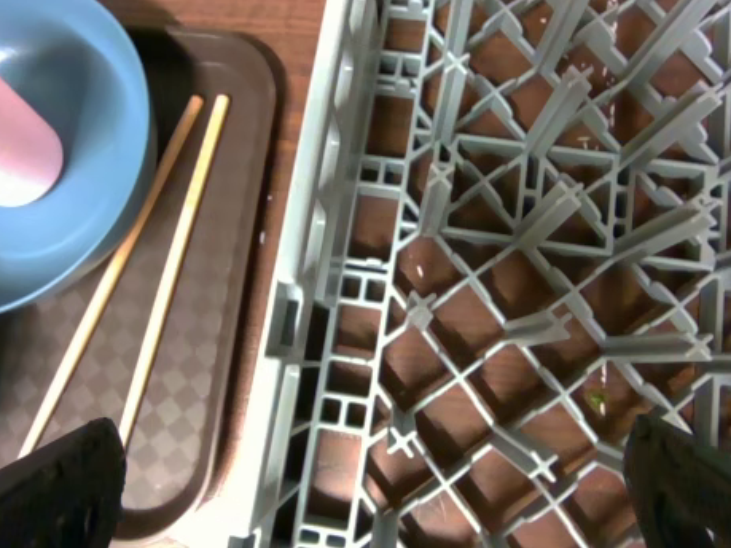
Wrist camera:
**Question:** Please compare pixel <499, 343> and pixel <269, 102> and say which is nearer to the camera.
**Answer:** pixel <499, 343>

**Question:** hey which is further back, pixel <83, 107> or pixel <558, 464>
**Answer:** pixel <83, 107>

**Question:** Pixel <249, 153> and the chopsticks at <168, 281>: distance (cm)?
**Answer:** 9.1 cm

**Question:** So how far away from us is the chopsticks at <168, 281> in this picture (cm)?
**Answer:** 30.4 cm

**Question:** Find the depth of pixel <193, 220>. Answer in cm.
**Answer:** 31.1 cm

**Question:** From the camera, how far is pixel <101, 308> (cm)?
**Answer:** 30.4 cm

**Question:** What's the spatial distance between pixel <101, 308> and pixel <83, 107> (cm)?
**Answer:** 13.0 cm

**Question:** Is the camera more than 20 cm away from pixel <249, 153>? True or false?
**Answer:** true

